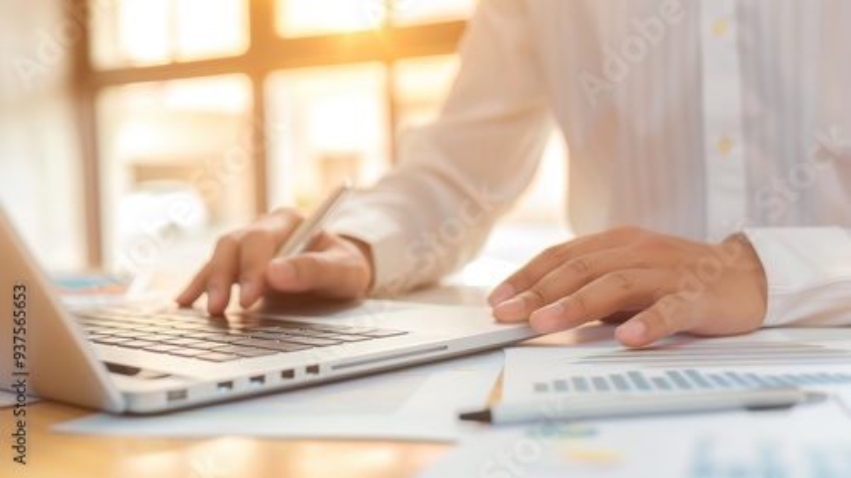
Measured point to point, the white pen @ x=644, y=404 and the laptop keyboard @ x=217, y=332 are 0.256 metres apart.
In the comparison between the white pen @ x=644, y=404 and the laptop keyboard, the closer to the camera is the white pen.
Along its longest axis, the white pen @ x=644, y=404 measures 0.150 metres.
